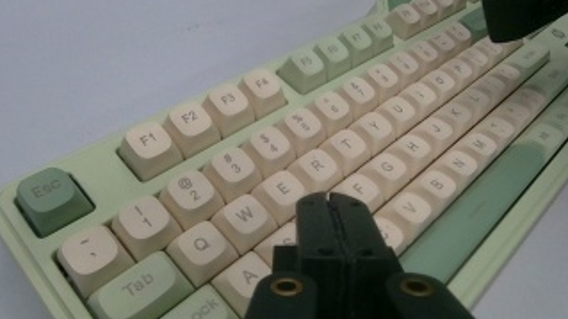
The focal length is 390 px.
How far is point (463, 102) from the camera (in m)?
0.195
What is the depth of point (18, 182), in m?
0.134
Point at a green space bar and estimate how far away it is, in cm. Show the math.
Position in the image: (437, 253)
Edges: (461, 196), (492, 227)
Span in the image = √((492 - 461)² + (227 - 196)²) = 44 px
Physical span ≈ 1.7 cm
Depth = focal length × physical span / span in the image = 390 × 1.7 / 44 = 15.1 cm
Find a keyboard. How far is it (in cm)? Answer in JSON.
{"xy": [410, 116], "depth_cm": 18.3}
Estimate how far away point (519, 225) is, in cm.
16.1
